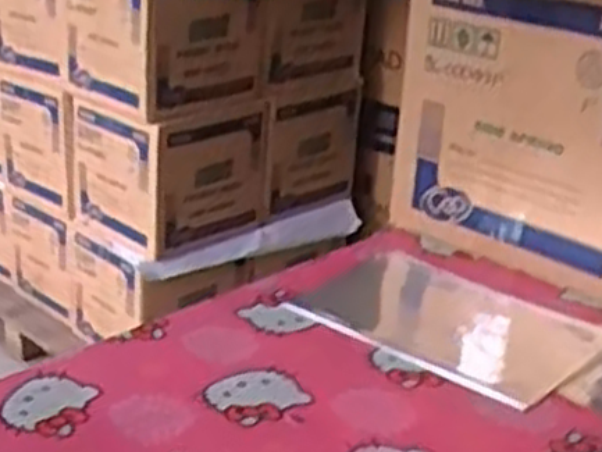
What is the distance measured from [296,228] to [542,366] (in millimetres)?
1539

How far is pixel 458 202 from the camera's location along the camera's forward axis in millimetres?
1176

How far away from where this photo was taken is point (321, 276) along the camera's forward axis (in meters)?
1.110

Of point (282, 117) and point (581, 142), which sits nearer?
point (581, 142)

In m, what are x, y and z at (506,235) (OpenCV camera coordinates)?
(0.214, 0.011, 1.136)

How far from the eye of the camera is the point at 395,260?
47.04 inches

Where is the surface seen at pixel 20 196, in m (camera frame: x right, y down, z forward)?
(-0.730, -0.078, 2.688)

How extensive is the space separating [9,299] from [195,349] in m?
2.016

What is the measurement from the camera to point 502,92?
1.113 m

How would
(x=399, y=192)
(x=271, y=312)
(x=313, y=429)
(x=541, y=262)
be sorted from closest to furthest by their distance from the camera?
(x=313, y=429)
(x=271, y=312)
(x=541, y=262)
(x=399, y=192)

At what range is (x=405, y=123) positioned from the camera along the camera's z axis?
4.002 feet

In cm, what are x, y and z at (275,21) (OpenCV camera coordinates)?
(-6.1, -46.8, 245.8)

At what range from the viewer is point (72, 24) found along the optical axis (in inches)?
90.15

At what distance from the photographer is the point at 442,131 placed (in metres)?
1.155

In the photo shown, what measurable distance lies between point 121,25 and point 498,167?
1.341 m

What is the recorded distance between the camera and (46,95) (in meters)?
2.524

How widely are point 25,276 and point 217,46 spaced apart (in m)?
0.894

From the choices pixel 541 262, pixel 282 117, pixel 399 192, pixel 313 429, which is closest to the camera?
pixel 313 429

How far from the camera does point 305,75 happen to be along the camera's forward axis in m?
2.591

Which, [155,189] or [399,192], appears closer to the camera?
[399,192]

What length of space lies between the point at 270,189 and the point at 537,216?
150.4cm

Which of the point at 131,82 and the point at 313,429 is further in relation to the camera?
the point at 131,82

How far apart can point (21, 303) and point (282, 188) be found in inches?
30.61
